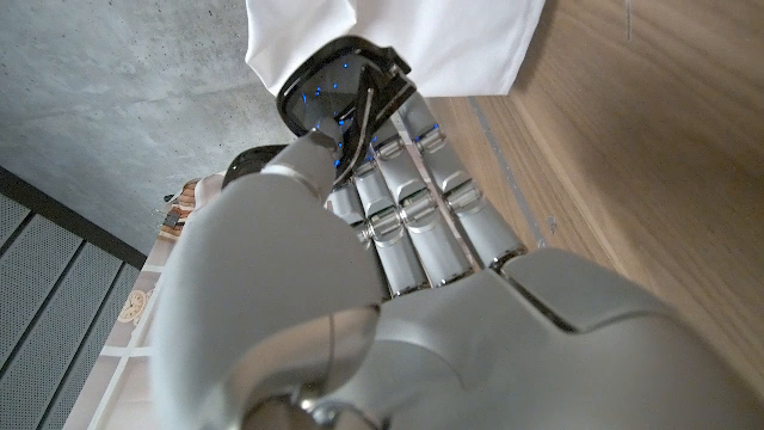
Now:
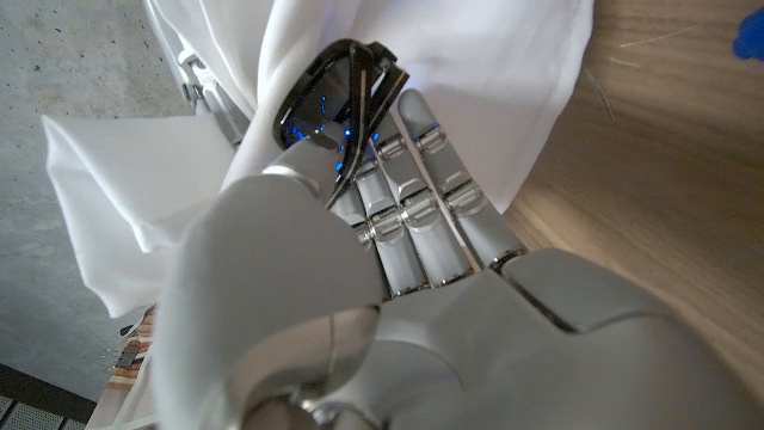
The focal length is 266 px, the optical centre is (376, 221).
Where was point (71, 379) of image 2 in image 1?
[125, 232]
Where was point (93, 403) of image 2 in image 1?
[145, 256]
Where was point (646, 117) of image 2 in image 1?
[655, 37]
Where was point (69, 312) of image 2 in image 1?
[120, 175]
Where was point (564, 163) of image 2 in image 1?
[578, 82]
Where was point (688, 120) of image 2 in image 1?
[685, 41]
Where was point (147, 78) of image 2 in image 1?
out of view
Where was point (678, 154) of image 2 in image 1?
[667, 77]
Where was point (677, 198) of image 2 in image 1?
[654, 120]
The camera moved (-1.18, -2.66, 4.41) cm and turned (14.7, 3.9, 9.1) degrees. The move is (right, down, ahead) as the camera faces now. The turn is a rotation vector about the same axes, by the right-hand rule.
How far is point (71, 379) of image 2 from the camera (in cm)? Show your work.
Match in image 1: (125, 232)
Lens distortion: small, but non-square pixels can throw off triangulation
Depth by eye ≈ 104.2 cm
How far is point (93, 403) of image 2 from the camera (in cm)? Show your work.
Match in image 1: (145, 256)
Lens distortion: small, but non-square pixels can throw off triangulation
Depth by eye ≈ 114.3 cm
